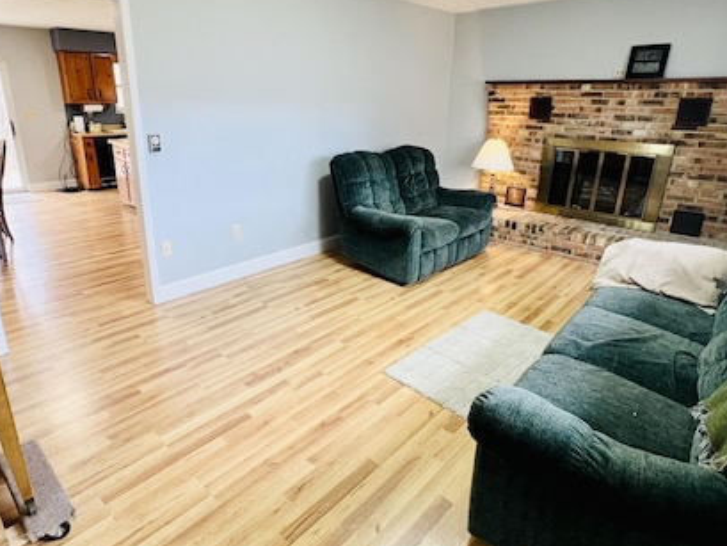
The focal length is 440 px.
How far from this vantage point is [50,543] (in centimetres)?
146

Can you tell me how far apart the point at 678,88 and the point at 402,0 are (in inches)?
101

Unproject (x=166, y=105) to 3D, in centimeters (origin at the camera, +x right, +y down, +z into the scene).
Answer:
(-134, -113, 275)

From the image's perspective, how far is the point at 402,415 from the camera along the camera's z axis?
2.16 m

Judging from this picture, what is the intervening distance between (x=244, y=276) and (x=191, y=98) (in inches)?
57.0

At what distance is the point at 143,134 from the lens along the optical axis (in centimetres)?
269

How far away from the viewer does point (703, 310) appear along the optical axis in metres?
2.35

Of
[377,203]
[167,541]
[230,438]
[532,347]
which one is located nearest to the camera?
[167,541]

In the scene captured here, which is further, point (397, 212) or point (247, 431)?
point (397, 212)

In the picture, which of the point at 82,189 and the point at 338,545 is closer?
the point at 338,545

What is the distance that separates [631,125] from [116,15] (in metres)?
4.36

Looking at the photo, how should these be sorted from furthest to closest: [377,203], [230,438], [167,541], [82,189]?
[82,189], [377,203], [230,438], [167,541]

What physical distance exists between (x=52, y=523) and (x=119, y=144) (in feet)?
17.6

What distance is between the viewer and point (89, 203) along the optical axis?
5.75 meters

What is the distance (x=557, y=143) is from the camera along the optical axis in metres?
4.62

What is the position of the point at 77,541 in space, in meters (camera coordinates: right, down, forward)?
(-0.98, 0.91, 1.47)

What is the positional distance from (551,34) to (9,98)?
7262 millimetres

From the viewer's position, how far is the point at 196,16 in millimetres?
2752

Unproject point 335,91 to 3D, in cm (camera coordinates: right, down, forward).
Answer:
(-28, -166, 384)

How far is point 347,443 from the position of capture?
1974 millimetres

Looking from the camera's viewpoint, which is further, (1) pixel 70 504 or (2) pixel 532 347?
(2) pixel 532 347

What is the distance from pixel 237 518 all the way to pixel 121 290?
2291 millimetres

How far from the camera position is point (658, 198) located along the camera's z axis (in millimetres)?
4226
